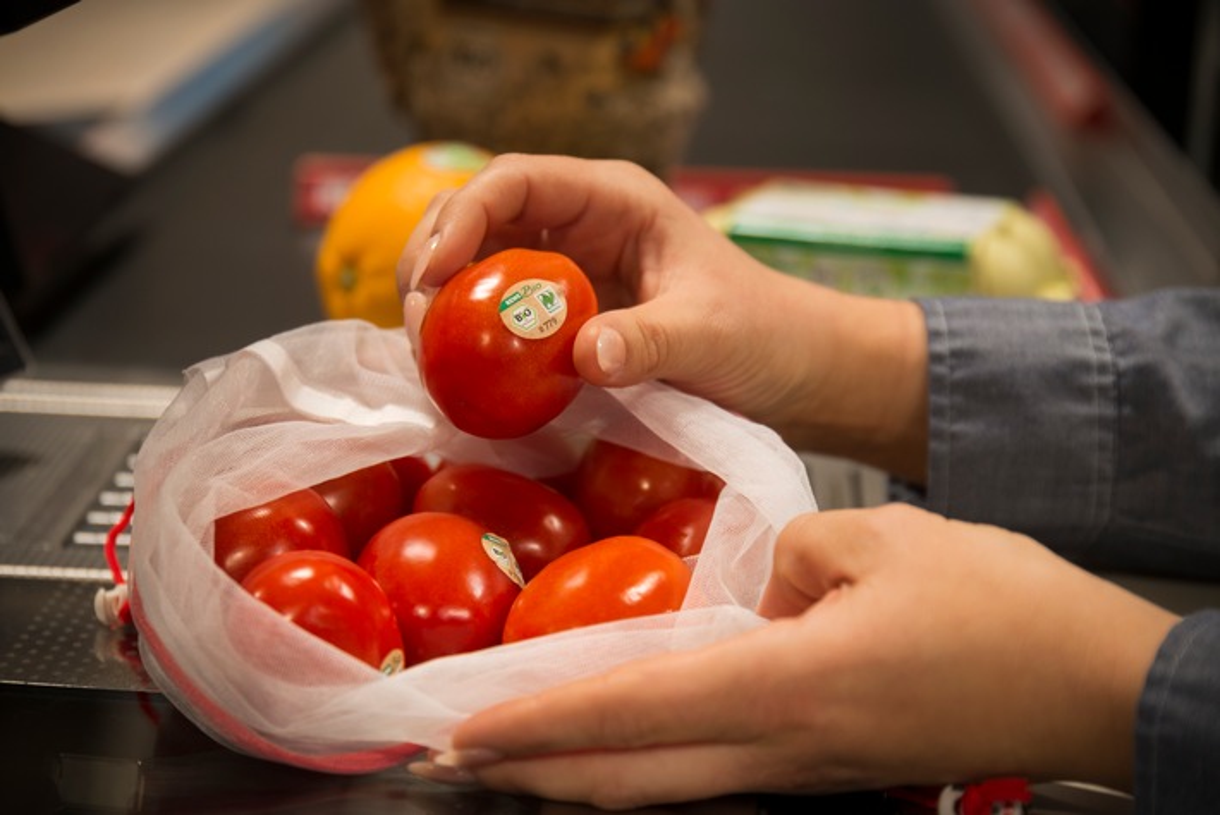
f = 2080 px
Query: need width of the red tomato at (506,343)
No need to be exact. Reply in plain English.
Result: Looks like 53 mm.
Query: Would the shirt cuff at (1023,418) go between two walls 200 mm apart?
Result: Yes.
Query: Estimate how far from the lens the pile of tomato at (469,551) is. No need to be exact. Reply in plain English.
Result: Looks like 617 mm.
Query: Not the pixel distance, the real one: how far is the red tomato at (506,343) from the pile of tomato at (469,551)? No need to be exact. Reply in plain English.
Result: 67 mm or so.
